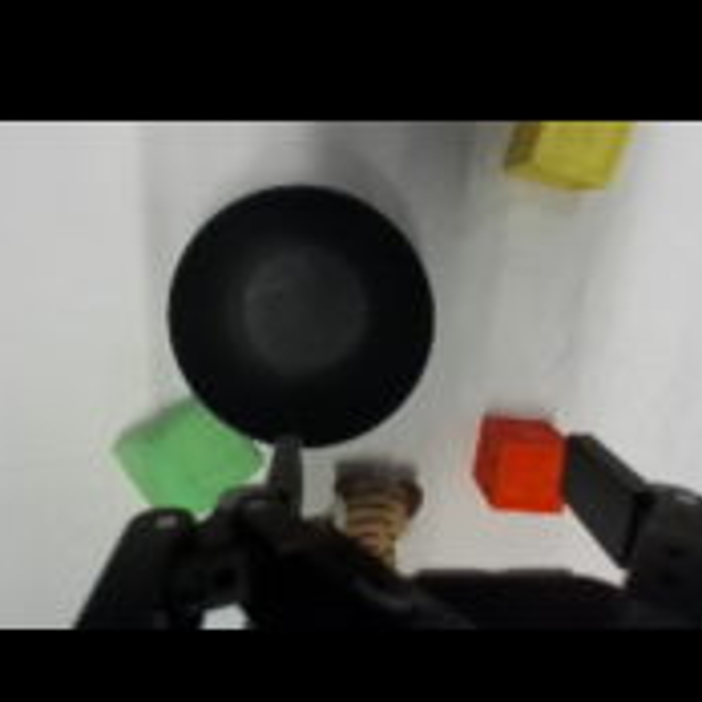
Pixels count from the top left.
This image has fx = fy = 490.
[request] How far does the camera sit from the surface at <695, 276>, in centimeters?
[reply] 38.3 cm.
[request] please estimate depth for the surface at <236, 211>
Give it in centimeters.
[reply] 31.1 cm.
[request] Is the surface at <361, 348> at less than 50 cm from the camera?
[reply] Yes.
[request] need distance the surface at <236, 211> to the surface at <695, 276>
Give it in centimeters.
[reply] 34.7 cm.
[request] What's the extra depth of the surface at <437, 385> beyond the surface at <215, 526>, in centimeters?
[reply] 29.6 cm.
